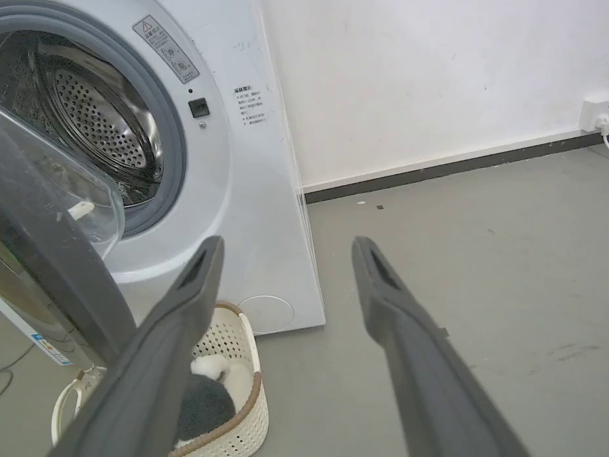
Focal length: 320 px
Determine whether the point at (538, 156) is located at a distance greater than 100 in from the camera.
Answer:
No.
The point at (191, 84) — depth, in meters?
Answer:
Measured from the camera, the point at (191, 84) is 0.389 m away.
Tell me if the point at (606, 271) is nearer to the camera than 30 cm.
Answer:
No.
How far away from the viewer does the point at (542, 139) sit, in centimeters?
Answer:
The estimated depth of the point at (542, 139) from the camera is 100.9 cm.
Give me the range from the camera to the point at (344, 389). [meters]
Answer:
The distance from the camera to the point at (344, 389) is 0.565 m.
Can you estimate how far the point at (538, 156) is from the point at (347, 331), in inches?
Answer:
The estimated distance from the point at (538, 156) to the point at (347, 331) is 34.1 in.
